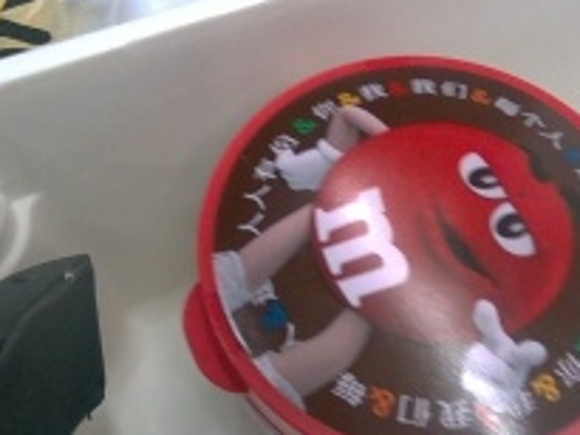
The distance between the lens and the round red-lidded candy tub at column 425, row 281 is 78 mm.
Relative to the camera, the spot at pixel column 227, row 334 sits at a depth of 78 mm.
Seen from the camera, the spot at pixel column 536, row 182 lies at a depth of 85 mm.
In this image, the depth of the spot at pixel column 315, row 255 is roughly 81 mm.
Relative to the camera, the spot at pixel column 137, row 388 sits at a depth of 145 mm.
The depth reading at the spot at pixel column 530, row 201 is 84 mm.
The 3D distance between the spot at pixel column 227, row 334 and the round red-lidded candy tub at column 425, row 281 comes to 26 mm.
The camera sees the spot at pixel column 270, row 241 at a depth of 83 mm.
